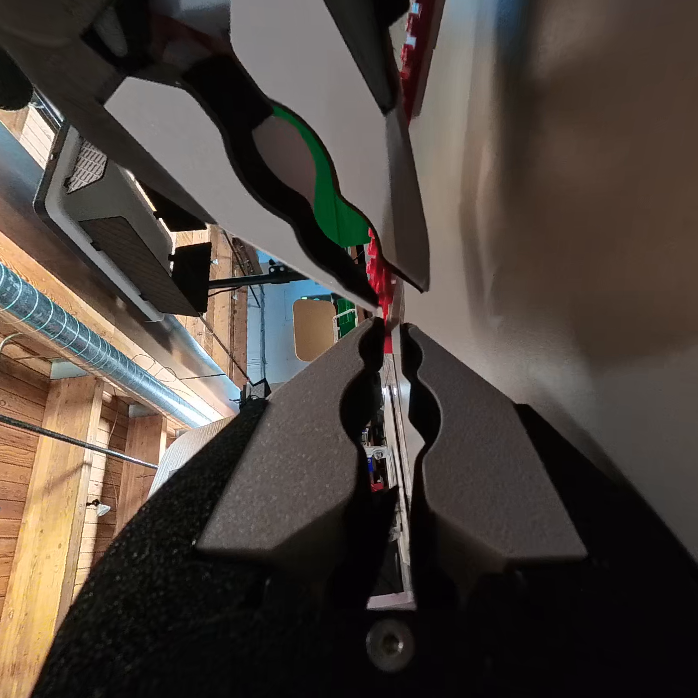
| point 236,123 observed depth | 12.5cm |
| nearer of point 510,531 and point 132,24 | point 510,531 |
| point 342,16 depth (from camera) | 9.3cm |
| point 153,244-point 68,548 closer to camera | point 153,244 |
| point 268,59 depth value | 10.2cm |
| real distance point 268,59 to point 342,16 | 2.1cm |
